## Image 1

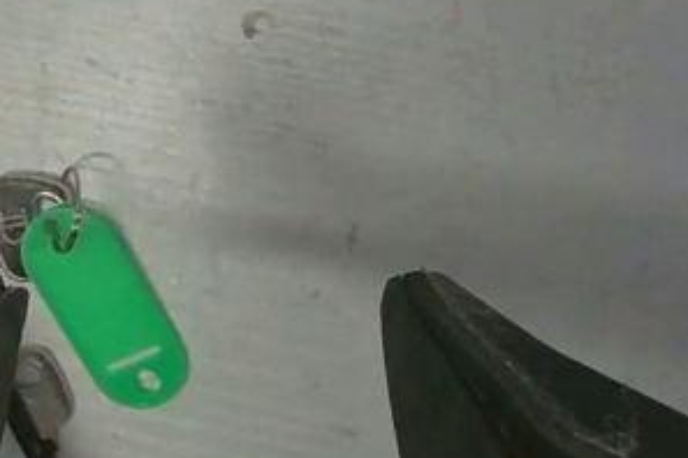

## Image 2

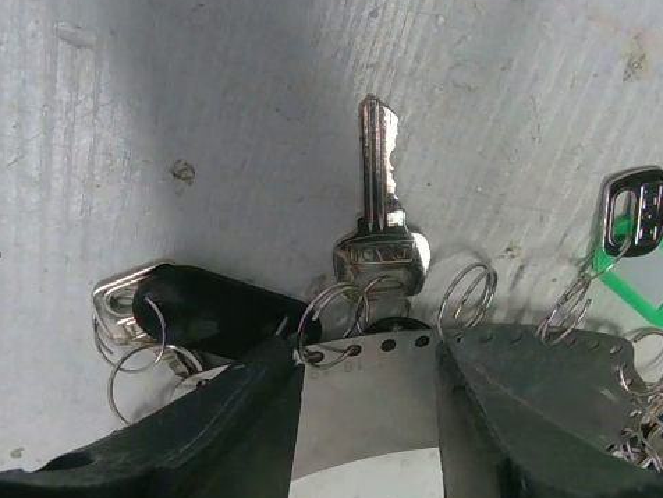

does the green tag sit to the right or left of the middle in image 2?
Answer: right
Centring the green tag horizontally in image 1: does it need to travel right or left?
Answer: right
